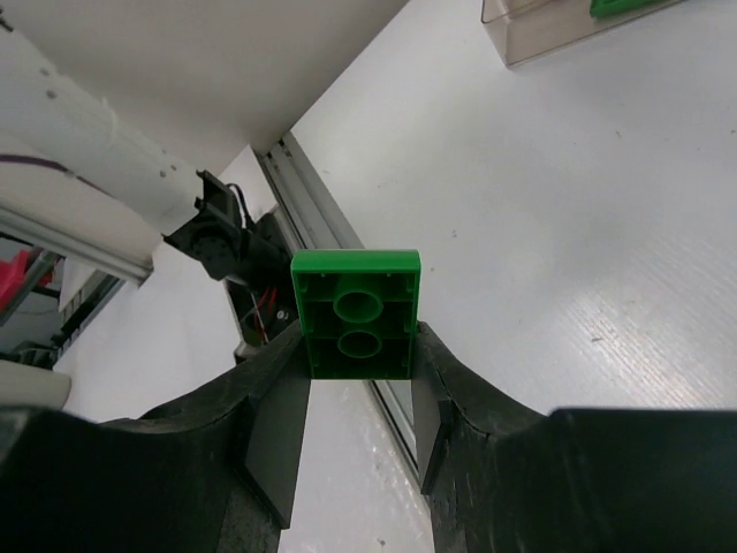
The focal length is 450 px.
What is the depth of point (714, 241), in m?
0.30
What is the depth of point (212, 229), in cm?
45.9
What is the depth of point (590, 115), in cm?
39.7
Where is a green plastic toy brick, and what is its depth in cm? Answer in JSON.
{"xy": [357, 294], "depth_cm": 13.1}
